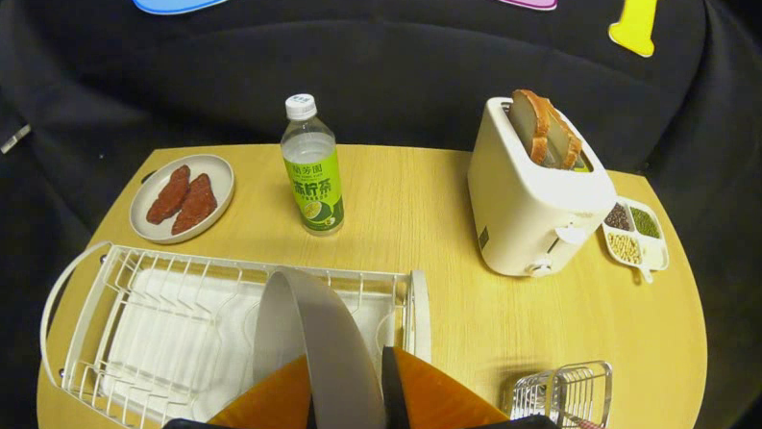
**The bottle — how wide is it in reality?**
0.056 meters

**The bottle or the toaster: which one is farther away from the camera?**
The bottle

